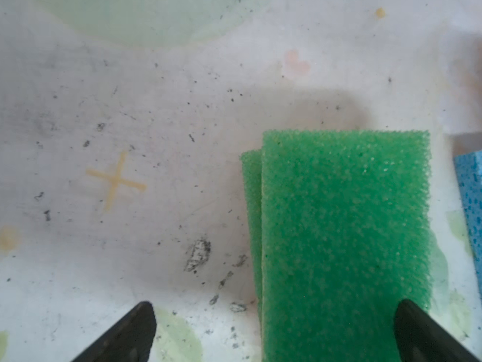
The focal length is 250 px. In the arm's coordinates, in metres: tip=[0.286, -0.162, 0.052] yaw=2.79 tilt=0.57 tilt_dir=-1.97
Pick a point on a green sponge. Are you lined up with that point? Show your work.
Green sponge: at (343, 230)
Spot straight below the gripper: (273, 319)
Error right in the picture ≈ 0.026 m
Error up in the picture ≈ 0.031 m
Picture right, in the arm's axes = (cos(yaw), sin(yaw)) = (cos(2.79), sin(2.79)) = (-0.939, 0.344)
Picture up, in the arm's axes = (-sin(yaw), cos(yaw)) = (-0.344, -0.939)
Move = error right × picture right + error up × picture up = 0.026 × (-0.939, 0.344) + 0.031 × (-0.344, -0.939) = (-0.035, -0.020) m
New position = tip + move = (0.286, -0.162) + (-0.035, -0.020) = (0.251, -0.182) m
Length of the move = √((-0.035)² + (-0.020)²) = 0.040 m
Lined up (within 0.02 m)? 0.040 ≥ 0.02, so no
